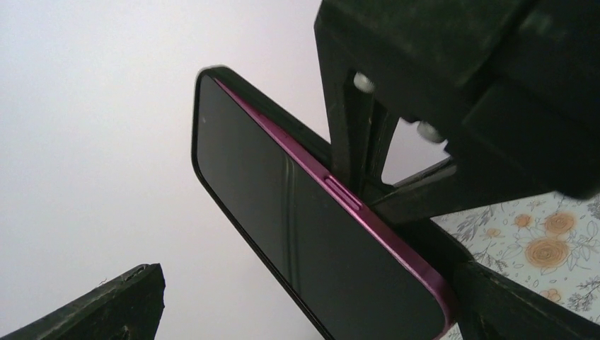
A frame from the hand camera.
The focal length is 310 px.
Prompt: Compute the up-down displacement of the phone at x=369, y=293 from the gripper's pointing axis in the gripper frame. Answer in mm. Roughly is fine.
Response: Down: 17mm

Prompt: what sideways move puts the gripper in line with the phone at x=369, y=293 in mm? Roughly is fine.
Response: Right: 23mm

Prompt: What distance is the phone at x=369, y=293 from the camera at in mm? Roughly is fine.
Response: About 112mm

